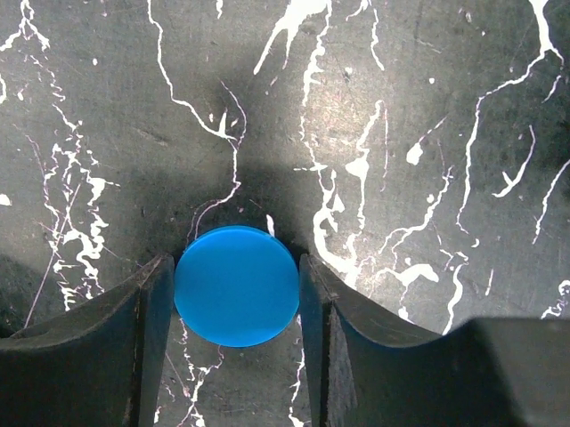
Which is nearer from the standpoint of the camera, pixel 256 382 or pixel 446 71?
pixel 446 71

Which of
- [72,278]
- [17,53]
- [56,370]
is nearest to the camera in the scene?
[56,370]

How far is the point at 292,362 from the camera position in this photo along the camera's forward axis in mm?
165

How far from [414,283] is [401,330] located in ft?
0.291

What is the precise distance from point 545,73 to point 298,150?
9.0 centimetres

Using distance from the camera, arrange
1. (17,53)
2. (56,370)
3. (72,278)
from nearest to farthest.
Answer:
1. (56,370)
2. (17,53)
3. (72,278)

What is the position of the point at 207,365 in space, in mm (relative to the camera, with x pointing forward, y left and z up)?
(162, 33, -65)

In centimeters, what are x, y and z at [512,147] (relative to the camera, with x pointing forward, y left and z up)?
(14.7, -8.3, 2.4)

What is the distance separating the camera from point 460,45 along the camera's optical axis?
0.449ft

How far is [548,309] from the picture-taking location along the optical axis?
0.545ft

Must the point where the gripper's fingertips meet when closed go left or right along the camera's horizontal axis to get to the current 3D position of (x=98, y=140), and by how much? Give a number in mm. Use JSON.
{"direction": "left", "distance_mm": 49}

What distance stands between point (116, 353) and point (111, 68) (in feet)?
0.324

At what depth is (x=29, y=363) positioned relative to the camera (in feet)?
0.153

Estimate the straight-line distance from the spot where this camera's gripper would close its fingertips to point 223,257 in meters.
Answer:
0.008

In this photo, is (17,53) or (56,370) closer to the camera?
(56,370)

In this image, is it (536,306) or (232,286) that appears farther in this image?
(536,306)

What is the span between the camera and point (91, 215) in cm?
14.2

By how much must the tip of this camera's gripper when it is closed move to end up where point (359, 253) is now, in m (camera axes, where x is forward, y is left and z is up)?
(0.006, -0.048, 0.003)

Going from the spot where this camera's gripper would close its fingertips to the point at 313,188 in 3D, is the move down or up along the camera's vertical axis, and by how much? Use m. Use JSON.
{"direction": "up", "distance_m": 0.029}

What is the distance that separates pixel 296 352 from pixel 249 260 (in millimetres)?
50

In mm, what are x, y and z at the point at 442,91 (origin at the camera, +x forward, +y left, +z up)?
(140, -55, 43)

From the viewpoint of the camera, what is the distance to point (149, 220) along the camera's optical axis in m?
0.144

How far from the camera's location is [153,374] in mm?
104

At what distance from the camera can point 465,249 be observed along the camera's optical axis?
15.7cm

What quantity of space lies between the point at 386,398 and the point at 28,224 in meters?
0.144

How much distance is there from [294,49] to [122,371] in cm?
11.1

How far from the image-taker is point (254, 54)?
5.21 inches
